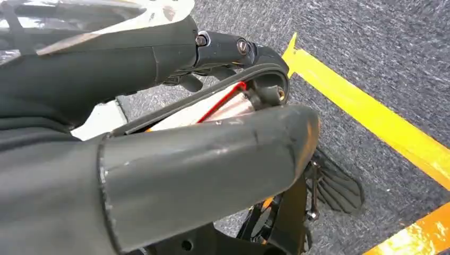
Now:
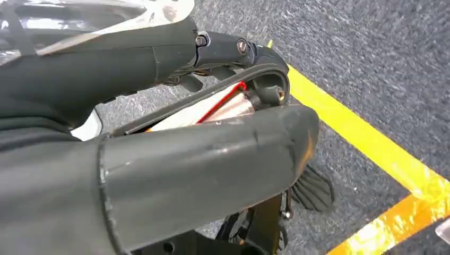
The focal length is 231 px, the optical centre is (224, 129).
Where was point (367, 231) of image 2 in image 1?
[402, 237]
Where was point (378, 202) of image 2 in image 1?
[415, 205]
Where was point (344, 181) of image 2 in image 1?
[375, 182]
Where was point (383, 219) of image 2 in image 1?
[422, 225]
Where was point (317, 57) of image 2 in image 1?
[346, 48]
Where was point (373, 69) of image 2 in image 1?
[410, 59]
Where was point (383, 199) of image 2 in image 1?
[421, 202]
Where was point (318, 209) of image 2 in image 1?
[345, 210]
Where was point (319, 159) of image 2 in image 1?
[347, 158]
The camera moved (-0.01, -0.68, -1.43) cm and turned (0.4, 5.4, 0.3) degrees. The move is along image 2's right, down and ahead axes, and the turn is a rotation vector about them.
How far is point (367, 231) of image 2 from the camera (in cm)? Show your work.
Match in image 1: (402, 237)
Lens distortion: small
Without the rotation = (402, 237) rotated by (-0.4, -5.4, -0.3) degrees = (371, 231)
Disparity in x = 371 - 367 = 4 px, too small to triangulate
Depth: about 57.7 cm
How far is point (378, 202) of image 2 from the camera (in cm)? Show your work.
Match in image 1: (415, 205)
Lens distortion: small
Without the rotation = (415, 205) rotated by (-0.4, -5.4, -0.3) degrees = (382, 201)
Disparity in x = 382 - 378 = 4 px, too small to triangulate
Depth: about 56.8 cm
